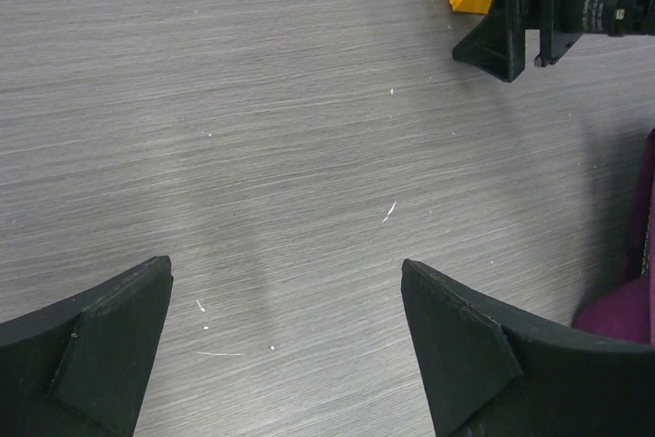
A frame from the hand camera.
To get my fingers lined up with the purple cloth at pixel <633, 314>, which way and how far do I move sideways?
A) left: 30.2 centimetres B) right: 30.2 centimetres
B
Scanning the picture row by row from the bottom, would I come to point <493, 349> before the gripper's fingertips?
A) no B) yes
B
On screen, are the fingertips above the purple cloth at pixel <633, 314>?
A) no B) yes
B
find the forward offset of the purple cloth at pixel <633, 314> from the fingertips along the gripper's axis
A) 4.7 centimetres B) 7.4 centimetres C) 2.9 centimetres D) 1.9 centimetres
B
